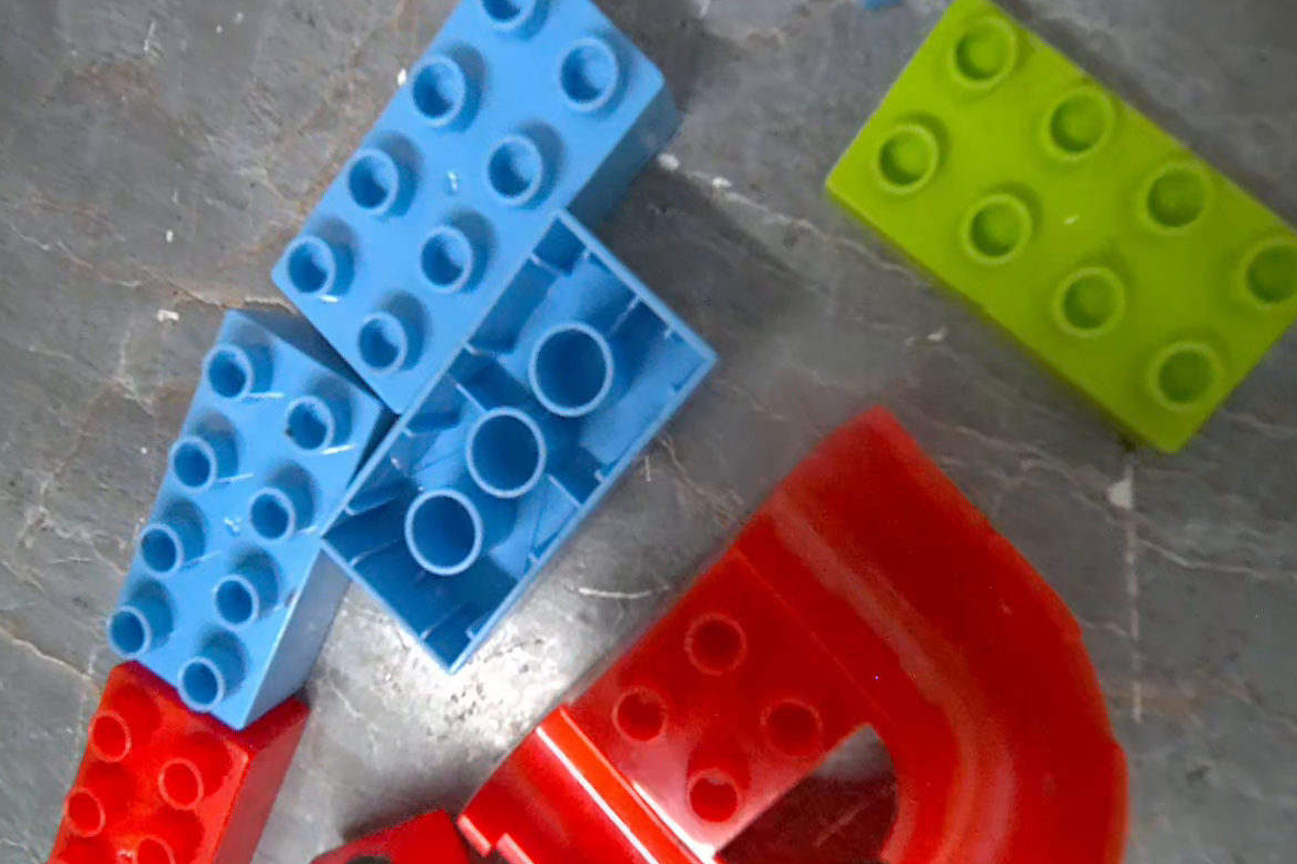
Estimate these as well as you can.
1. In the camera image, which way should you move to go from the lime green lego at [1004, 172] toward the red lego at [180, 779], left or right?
left
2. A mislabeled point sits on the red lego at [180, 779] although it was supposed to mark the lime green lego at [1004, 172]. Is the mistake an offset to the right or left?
left
